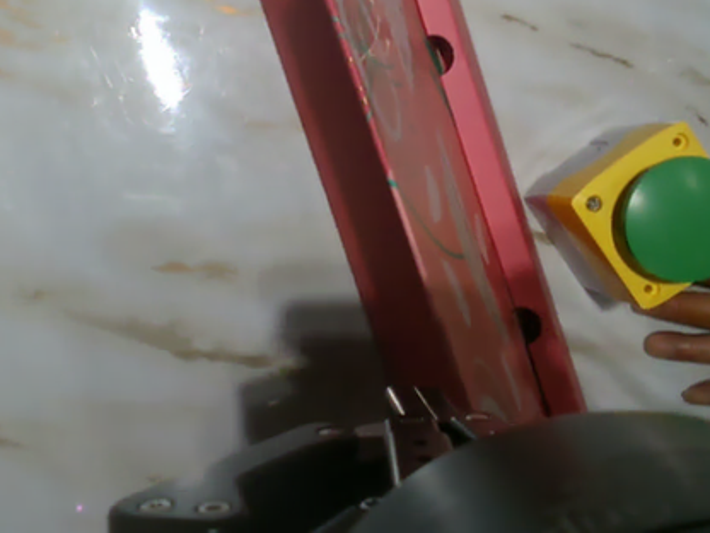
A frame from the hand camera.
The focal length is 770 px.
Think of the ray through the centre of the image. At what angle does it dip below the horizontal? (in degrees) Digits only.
77

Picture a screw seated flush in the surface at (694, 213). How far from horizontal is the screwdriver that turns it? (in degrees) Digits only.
85

